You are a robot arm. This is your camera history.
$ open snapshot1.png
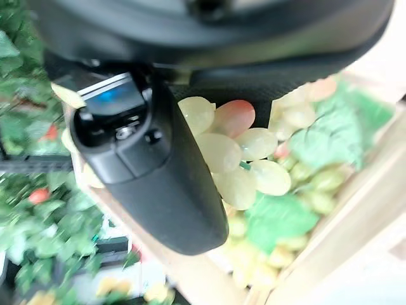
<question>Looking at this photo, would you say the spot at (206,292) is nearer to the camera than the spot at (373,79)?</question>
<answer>No</answer>
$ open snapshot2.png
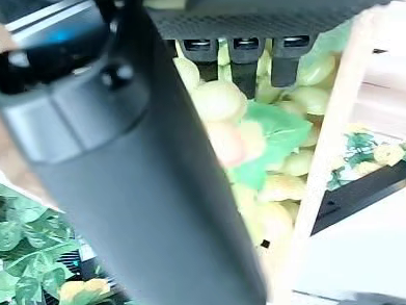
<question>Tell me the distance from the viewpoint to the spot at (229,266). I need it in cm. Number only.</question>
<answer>7.3</answer>
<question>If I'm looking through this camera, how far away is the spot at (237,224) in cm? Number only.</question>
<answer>7.6</answer>
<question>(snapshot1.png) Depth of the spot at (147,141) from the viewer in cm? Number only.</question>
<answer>5.1</answer>
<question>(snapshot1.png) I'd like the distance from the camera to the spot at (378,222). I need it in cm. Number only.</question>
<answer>14.3</answer>
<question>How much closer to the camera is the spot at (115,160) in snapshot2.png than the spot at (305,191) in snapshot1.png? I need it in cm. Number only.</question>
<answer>16.2</answer>
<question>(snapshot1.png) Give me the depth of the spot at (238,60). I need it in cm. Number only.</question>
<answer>5.5</answer>
